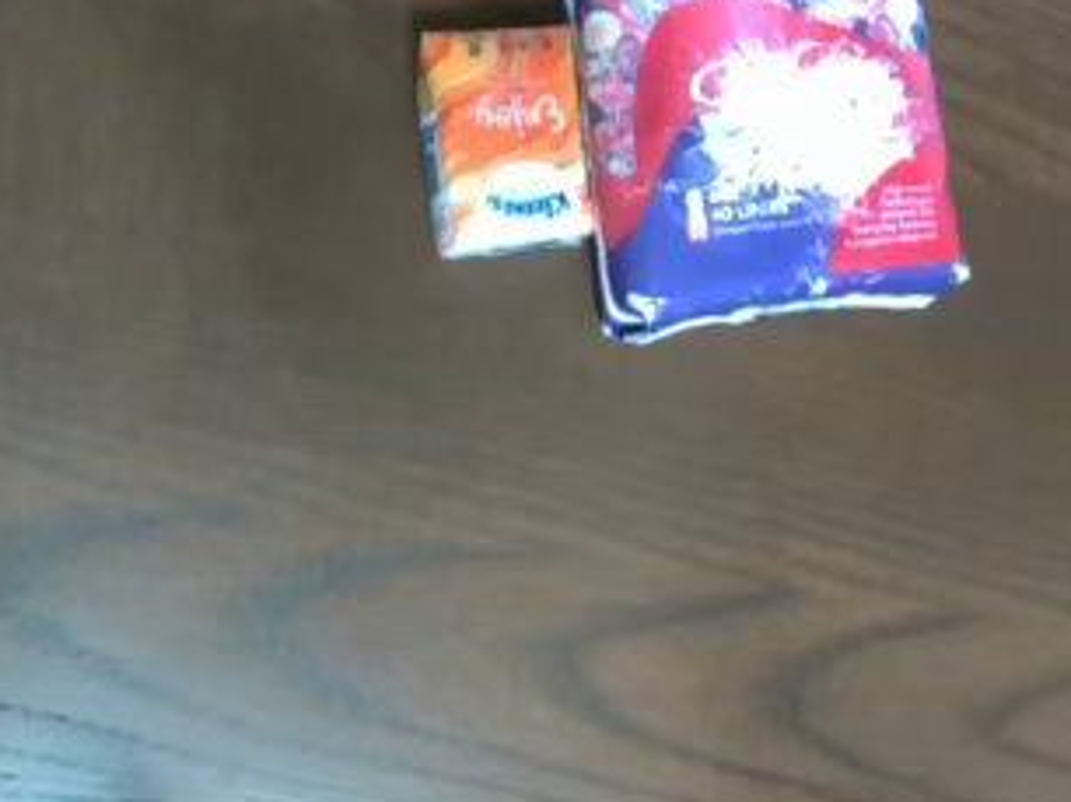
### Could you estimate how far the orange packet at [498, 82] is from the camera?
0.389 m

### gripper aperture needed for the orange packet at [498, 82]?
0.054 m

